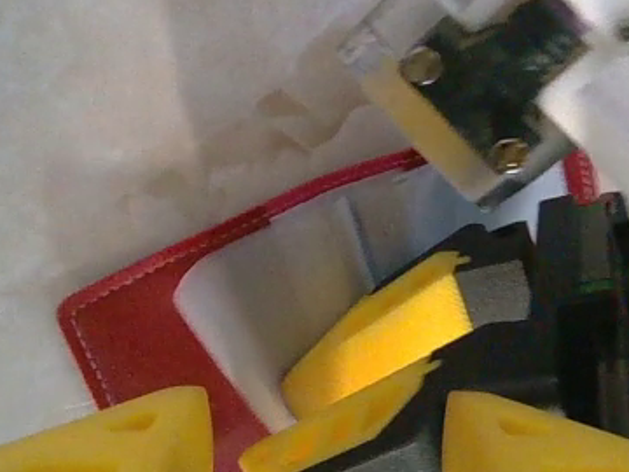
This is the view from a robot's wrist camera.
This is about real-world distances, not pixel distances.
direct distance pixel (497, 154)–pixel (456, 271)	0.061 meters
depth at pixel (456, 271)	0.165 meters
farther of pixel (109, 313) and pixel (63, 450)	pixel (109, 313)
